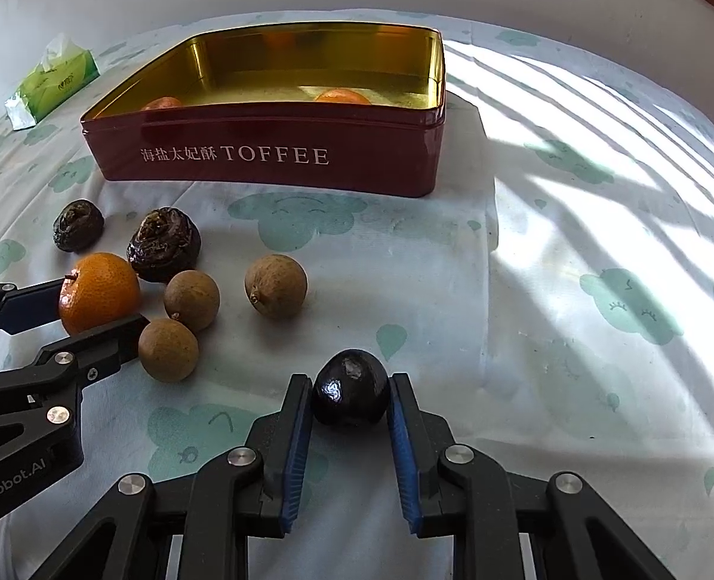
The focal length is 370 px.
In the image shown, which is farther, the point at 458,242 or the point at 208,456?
the point at 458,242

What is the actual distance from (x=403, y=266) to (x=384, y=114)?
70 mm

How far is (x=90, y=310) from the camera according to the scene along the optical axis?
120 millimetres

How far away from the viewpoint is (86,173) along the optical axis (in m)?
0.221

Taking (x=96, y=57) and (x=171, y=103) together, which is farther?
(x=96, y=57)

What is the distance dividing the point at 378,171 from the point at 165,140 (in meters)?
0.125

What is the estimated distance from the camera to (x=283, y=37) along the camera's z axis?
275 mm

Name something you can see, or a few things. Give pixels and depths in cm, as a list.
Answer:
- dark glossy fruit (350, 387): 10.7 cm

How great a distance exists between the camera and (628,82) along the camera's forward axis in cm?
35.5

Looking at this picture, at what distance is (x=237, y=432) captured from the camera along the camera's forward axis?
119mm

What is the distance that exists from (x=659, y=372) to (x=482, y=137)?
18.4cm

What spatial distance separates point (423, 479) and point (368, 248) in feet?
0.371

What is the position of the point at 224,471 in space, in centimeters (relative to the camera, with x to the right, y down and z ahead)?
(-2.9, 4.0, 7.0)

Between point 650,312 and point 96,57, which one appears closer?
point 650,312

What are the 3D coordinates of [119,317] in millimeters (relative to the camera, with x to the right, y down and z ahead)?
(-99, 11, 131)

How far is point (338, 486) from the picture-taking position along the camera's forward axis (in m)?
0.109

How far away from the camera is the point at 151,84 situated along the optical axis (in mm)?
241

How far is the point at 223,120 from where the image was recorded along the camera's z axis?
166 mm
